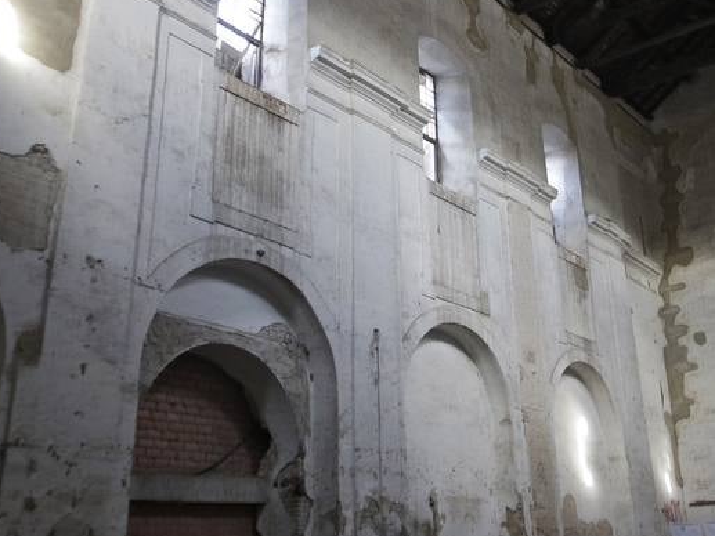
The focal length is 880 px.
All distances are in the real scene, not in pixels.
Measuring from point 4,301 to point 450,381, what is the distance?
6104 mm

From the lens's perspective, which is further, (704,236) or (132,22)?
(704,236)

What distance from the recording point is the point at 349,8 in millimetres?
11009

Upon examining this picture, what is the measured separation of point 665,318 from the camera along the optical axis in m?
17.7

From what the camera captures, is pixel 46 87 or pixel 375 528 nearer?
pixel 46 87

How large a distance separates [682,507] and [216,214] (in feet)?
38.8

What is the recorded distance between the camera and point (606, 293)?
51.0 feet

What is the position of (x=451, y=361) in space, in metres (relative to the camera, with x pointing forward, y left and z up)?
(11.41, -1.22, -1.16)

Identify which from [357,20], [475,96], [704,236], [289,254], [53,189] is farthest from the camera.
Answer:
[704,236]

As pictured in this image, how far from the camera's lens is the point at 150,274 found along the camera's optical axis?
767 centimetres

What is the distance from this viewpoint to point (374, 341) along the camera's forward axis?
9837 mm

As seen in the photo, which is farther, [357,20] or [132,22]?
[357,20]

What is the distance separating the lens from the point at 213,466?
29.0ft

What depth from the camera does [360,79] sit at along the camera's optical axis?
1056cm

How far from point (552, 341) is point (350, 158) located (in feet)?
16.3

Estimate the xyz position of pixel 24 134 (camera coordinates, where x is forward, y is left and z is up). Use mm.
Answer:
(6942, 2574, 1055)

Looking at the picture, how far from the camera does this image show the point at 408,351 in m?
10.3

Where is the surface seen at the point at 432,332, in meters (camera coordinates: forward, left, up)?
(11.16, -0.95, -0.78)

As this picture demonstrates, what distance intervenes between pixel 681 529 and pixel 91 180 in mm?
12369

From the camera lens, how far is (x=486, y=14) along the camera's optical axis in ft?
46.6

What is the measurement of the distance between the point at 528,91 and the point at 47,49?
31.4 feet

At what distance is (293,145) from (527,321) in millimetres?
5036

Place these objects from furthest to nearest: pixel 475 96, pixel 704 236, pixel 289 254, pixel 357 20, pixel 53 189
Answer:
pixel 704 236
pixel 475 96
pixel 357 20
pixel 289 254
pixel 53 189
